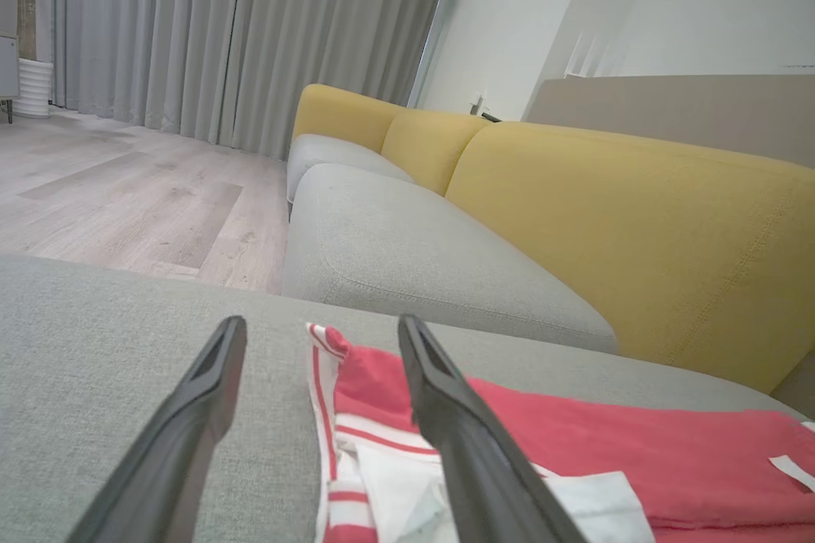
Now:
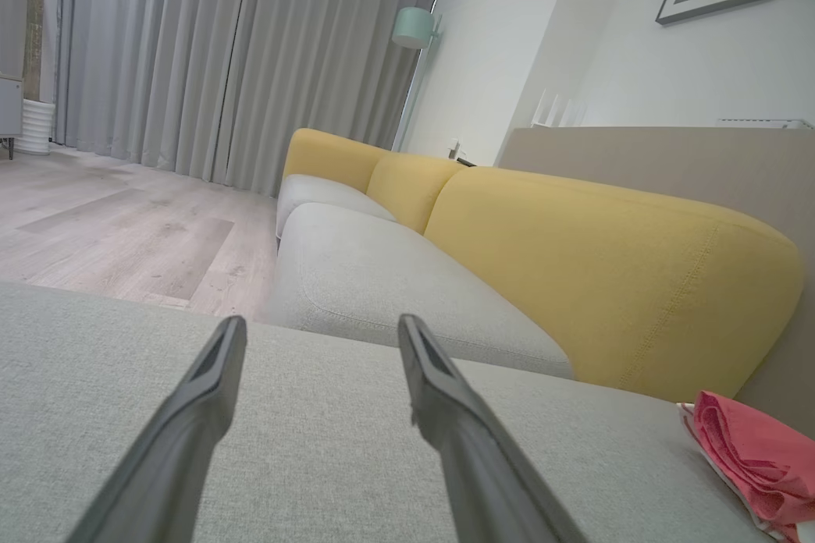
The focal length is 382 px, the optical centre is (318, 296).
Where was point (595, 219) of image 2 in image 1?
[646, 177]
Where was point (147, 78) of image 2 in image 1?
[147, 33]
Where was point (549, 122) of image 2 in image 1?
[583, 72]
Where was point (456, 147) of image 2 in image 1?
[479, 101]
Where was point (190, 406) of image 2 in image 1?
on the gripper
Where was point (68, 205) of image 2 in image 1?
[70, 170]
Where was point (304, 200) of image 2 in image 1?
[317, 161]
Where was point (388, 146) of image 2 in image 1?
[403, 101]
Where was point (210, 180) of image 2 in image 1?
[216, 142]
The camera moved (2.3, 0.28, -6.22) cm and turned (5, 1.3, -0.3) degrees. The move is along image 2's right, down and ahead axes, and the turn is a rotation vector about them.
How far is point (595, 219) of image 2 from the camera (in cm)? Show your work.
Same point in image 1: (646, 177)
Lens distortion: too large to triangulate
Depth by eye ≈ 82.3 cm
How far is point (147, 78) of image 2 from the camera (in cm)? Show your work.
Same point in image 1: (147, 33)
Lens distortion: small
Without the rotation = (147, 33) rotated by (-5, -1.3, 0.3) degrees = (147, 76)
Parallax in y = 76 - 78 = -2 px, too small to triangulate
Depth by eye ≈ 313.1 cm
